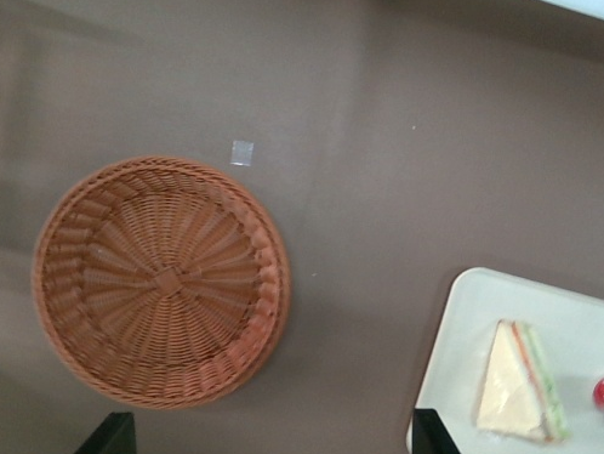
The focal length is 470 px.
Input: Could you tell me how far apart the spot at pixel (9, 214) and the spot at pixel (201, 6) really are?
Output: approximately 35.2 cm
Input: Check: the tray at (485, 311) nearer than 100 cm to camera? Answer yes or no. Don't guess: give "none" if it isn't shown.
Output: yes
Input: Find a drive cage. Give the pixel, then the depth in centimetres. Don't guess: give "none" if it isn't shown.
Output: none
